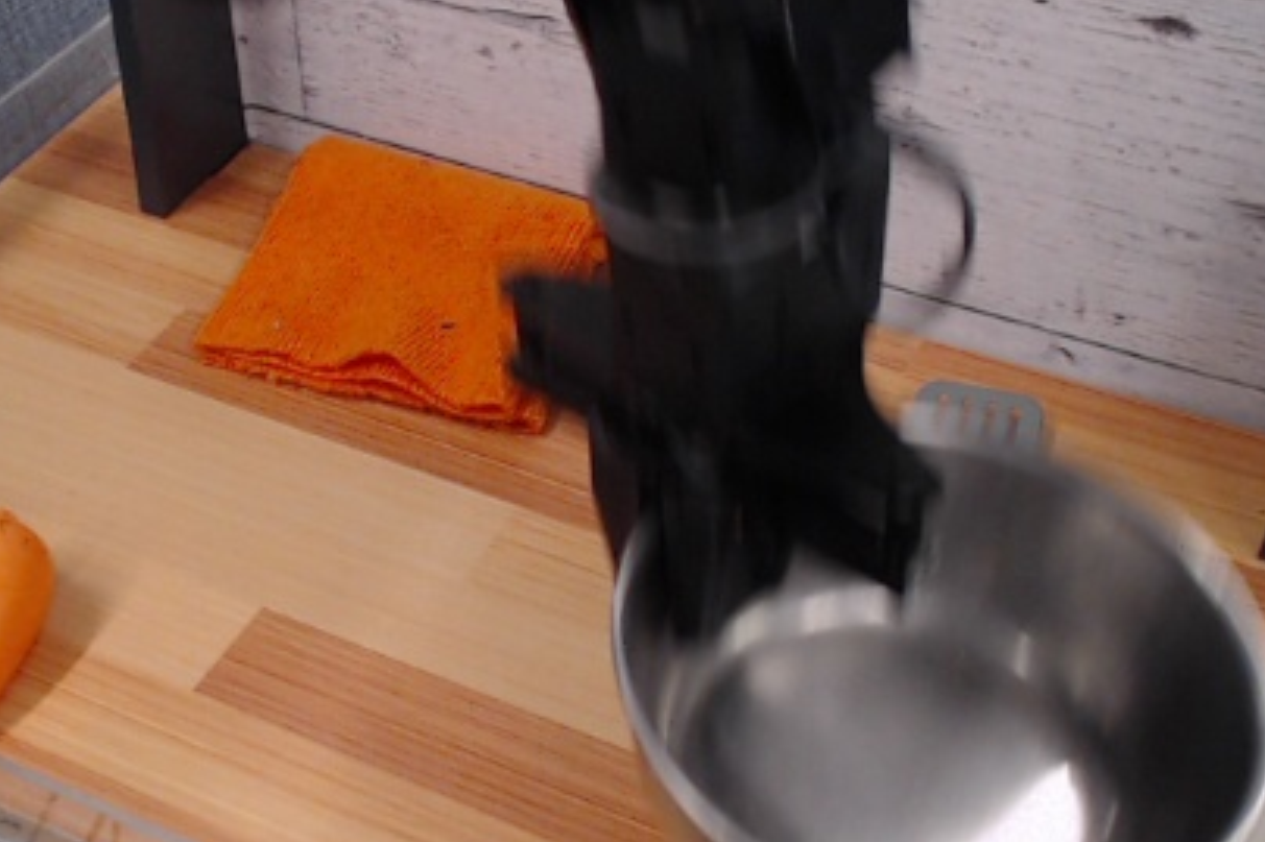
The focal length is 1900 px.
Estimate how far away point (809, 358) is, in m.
0.352
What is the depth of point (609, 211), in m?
0.317
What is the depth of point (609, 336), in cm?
36.4
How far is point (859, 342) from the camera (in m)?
0.355
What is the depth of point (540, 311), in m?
0.373
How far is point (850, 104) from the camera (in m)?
0.308
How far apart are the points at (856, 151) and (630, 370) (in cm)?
5.8
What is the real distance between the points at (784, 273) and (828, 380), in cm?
2.8
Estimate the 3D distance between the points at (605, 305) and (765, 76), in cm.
8.2
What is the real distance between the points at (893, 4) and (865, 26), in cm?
1.0
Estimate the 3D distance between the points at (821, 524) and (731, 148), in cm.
8.2
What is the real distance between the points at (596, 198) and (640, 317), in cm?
3.0
